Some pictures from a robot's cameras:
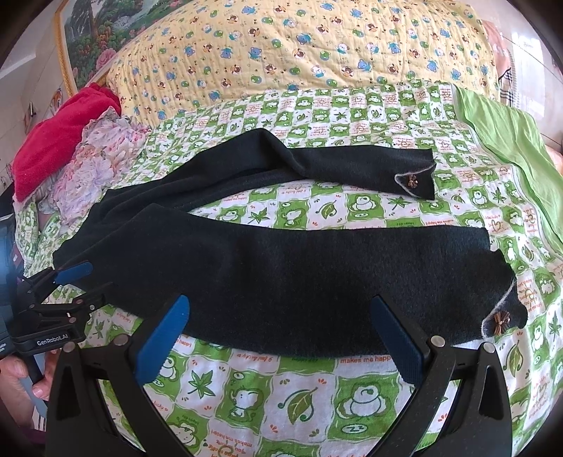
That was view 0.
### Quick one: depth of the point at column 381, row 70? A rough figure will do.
38 centimeters

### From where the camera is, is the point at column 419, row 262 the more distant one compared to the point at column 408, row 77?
no

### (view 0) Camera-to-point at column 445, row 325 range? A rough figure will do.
10 centimeters

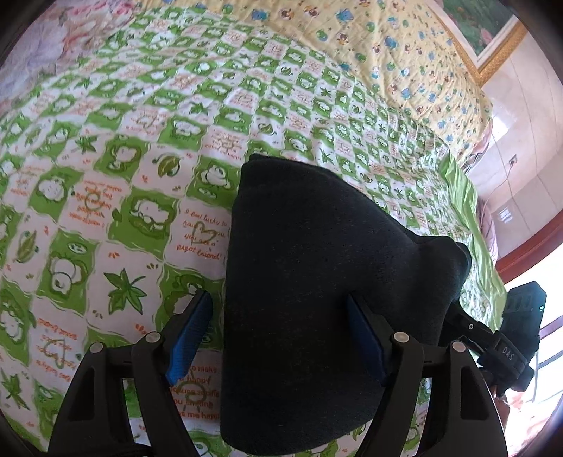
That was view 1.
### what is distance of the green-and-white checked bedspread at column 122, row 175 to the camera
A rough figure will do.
12 centimeters

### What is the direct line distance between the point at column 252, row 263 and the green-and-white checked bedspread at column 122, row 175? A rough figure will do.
11 centimeters

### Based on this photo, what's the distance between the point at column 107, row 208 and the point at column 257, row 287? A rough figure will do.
11 centimeters

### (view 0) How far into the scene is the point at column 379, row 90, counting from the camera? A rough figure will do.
38 centimeters

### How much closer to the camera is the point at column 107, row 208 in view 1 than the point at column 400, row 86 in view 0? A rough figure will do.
25 centimeters

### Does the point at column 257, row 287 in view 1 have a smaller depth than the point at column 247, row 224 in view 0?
yes

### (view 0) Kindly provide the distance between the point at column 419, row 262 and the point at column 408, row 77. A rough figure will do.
53 centimeters

